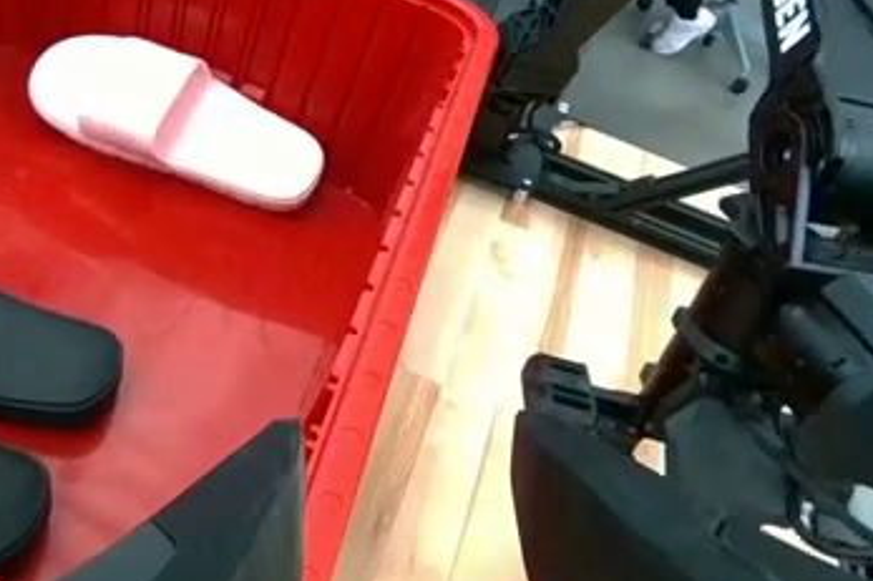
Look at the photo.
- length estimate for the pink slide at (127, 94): 24.9 cm
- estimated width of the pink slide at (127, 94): 9.5 cm
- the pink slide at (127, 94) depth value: 65.0 cm
